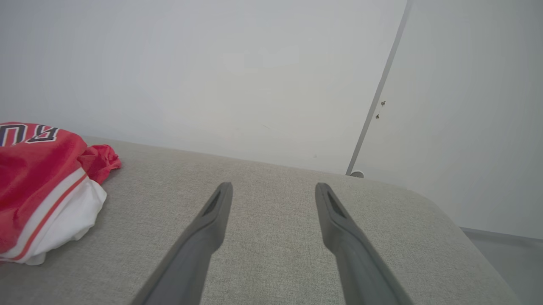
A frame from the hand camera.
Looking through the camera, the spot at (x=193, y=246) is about 76 mm away.
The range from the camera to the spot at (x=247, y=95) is 528 mm.
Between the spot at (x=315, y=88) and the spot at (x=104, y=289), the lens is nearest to the spot at (x=104, y=289).
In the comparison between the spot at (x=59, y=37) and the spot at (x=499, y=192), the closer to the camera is the spot at (x=59, y=37).
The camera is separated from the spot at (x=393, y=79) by 512 mm.
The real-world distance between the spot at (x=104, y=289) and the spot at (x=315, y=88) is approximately 502 mm.
